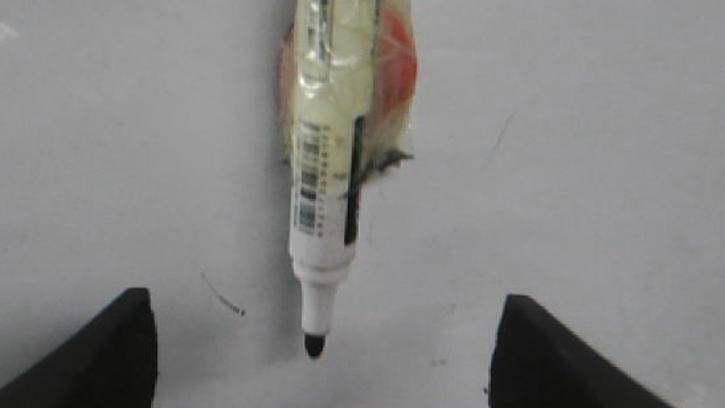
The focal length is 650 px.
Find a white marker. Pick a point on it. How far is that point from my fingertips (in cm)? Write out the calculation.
Where the fingertips would meet: at (325, 338), depth ≈ 11.6 cm
White marker: at (336, 19), depth ≈ 12.1 cm
Ahead = object depth - fingertip depth = 12.1 - 11.6 = 0.5 cm
Right of the fingertips ≈ 0.2 cm
Down from the fingertips ≈ -5.8 cm
Distance = √(ahead² + right² + down²) = √(0.5² + 0.2² + (-5.8)²) = 5.8 cm
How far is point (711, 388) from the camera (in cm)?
18.2
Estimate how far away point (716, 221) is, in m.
0.168
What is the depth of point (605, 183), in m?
0.162
